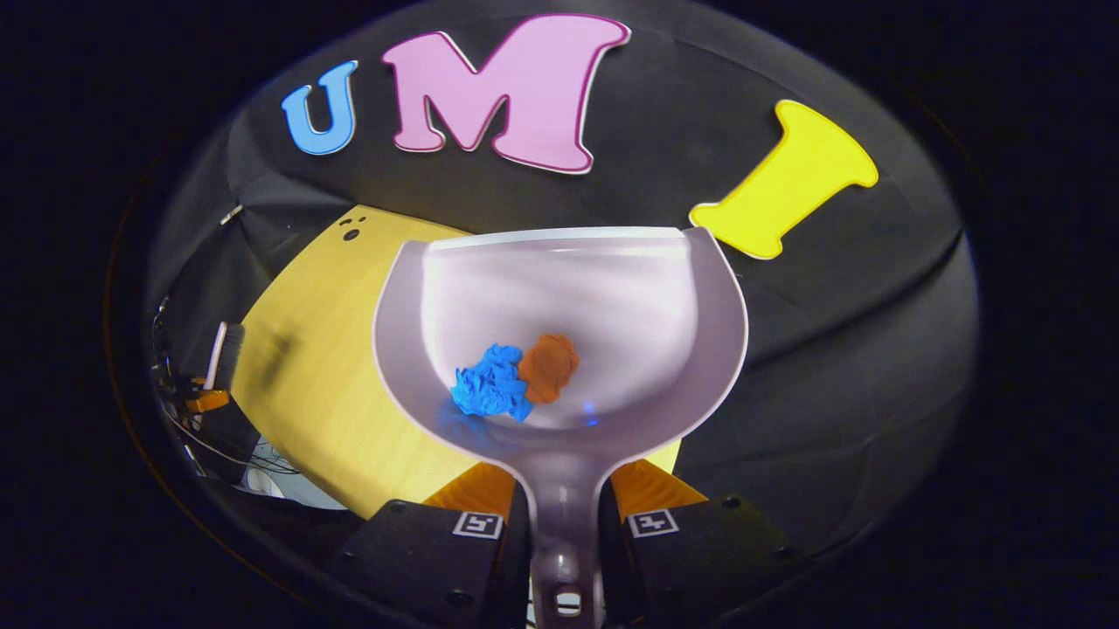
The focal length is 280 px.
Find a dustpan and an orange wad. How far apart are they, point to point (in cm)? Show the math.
Dustpan: at (559, 306), depth ≈ 16.2 cm
Orange wad: at (549, 367), depth ≈ 14.9 cm
Gap in the image plane ≈ 3.9 cm
Depth gap = 16.2 - 14.9 = 1.3 cm
Distance = √(gap in the image plane² + depth gap²) = √(3.9² + 1.3²) = 4.1 cm
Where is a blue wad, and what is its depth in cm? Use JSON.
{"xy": [489, 389], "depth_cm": 14.3}
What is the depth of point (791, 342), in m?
0.43
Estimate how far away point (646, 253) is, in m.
0.16
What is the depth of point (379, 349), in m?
0.13
